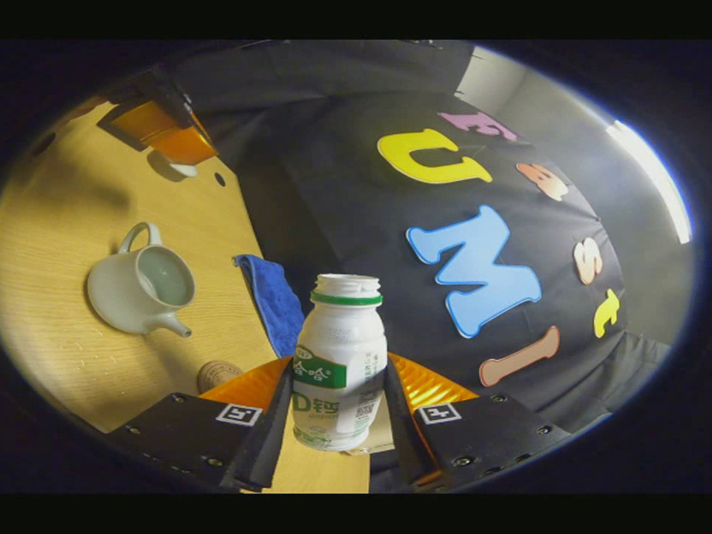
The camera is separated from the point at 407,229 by 58.5 cm.
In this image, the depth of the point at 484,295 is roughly 51.3 cm.
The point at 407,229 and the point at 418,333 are 27.8 cm apart.
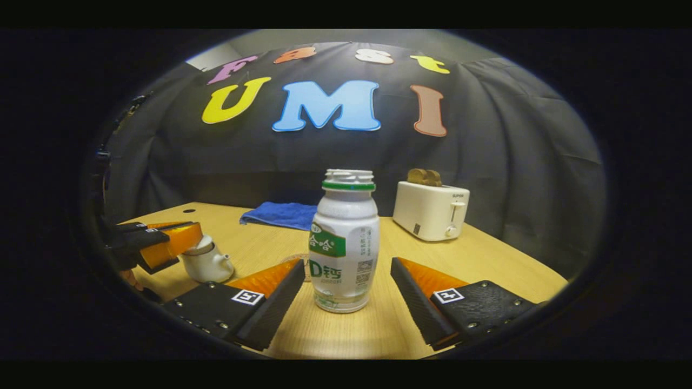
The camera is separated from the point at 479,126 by 46.3 cm.
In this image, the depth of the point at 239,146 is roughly 54.6 cm.
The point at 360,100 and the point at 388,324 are 64.4 cm apart.
